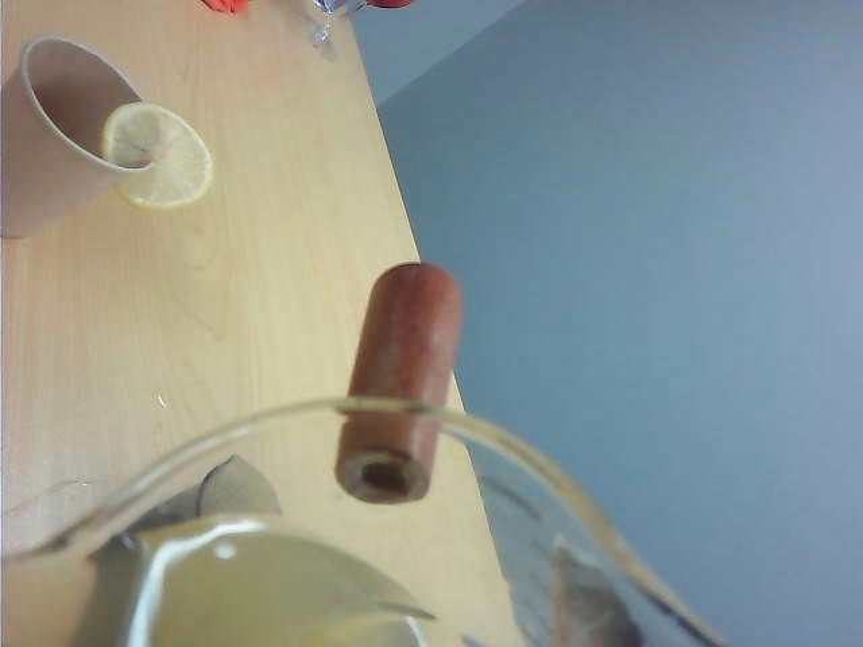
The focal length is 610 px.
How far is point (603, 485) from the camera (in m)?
1.61
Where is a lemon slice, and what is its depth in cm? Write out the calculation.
Location: (159, 154)
Endpoints: (103, 156), (211, 156)
Size in pixels = 211 − 103 = 108 px
Real size ≈ 5.7 cm
Depth = focal length × real size ÷ size in pixels = 610 × 5.7 ÷ 108 = 32.2 cm
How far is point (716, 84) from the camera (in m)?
1.73
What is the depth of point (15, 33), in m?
0.41
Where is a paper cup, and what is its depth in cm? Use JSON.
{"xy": [54, 135], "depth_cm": 28.0}
